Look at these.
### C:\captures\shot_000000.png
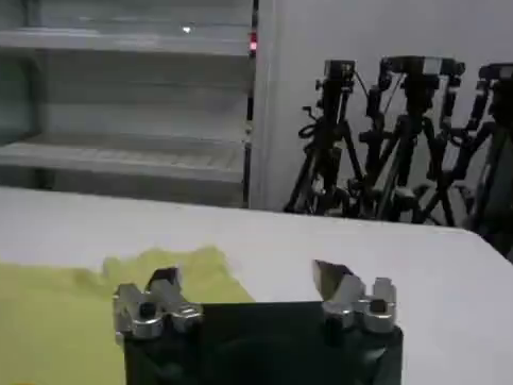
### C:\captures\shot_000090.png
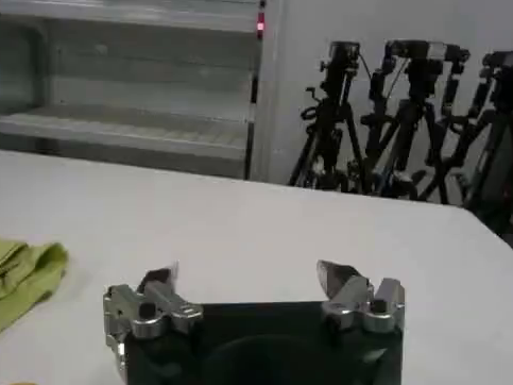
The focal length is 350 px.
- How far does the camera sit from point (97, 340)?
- About 10.6in
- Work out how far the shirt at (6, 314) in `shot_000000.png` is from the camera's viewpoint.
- About 12.8in
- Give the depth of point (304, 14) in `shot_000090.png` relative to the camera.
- About 55.0in
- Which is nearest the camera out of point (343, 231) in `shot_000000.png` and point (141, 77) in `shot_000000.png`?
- Point (343, 231) in `shot_000000.png`
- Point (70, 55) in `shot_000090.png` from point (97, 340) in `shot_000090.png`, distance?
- About 57.0in
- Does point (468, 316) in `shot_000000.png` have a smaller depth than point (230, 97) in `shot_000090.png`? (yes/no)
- Yes
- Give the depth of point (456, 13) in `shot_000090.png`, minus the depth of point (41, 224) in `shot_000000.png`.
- 34.6in
